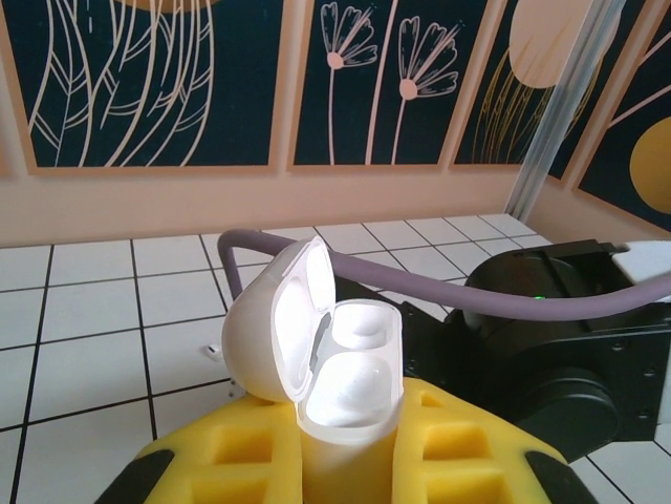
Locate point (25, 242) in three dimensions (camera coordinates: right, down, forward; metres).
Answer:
(-0.422, -0.017, 0.562)

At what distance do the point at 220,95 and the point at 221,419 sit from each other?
1.895 feet

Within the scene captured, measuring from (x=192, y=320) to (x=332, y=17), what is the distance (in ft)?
1.497

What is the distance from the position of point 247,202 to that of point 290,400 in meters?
0.629

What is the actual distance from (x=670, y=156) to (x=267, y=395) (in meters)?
0.907

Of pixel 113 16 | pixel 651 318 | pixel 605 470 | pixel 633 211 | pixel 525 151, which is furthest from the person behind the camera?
pixel 525 151

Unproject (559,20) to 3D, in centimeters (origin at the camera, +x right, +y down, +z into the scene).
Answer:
(42.0, -43.4, 76.3)

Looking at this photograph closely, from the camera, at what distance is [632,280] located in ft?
0.539

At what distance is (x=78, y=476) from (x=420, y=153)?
695 mm

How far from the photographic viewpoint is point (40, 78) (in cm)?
47.6

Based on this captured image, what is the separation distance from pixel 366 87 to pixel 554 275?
1.832 feet

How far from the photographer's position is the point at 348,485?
0.242 feet

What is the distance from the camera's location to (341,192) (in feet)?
2.469

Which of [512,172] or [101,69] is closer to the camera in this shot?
[101,69]

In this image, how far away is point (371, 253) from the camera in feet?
2.310

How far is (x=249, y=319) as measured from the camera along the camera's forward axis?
71 millimetres

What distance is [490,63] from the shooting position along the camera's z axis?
2.449 ft

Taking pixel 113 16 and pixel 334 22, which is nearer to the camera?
pixel 113 16

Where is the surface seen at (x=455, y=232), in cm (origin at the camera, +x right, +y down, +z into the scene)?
(24.4, -4.4, 82.9)

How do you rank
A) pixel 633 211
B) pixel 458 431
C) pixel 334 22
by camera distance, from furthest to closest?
pixel 633 211, pixel 334 22, pixel 458 431

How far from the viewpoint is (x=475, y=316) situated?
0.188 meters

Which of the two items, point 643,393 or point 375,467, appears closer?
point 375,467

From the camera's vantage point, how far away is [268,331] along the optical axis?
69 millimetres
